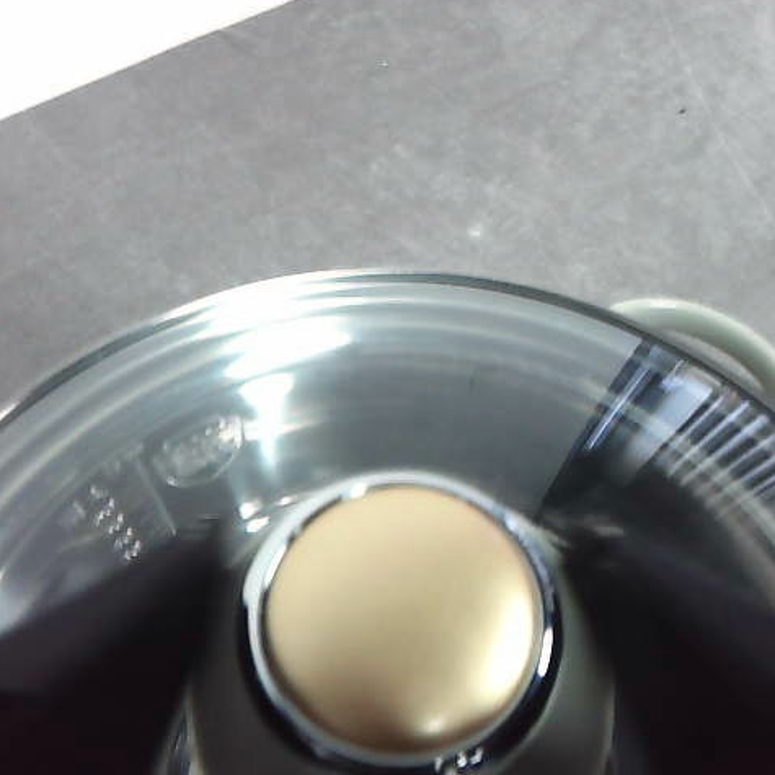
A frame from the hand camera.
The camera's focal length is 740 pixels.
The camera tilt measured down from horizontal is 55°.
